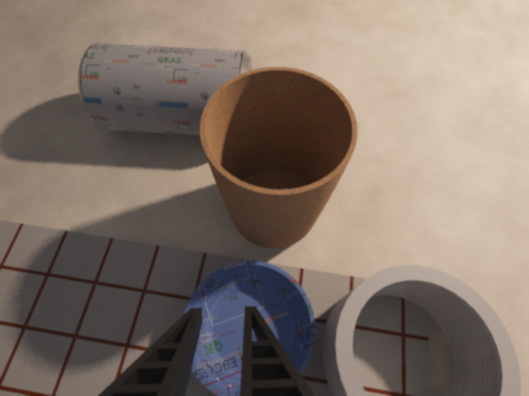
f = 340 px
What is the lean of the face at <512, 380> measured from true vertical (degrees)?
90
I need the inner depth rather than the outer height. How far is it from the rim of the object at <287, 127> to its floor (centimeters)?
10
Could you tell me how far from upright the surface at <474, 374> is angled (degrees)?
0
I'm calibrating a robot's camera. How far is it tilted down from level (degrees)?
64
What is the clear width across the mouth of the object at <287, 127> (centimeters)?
8
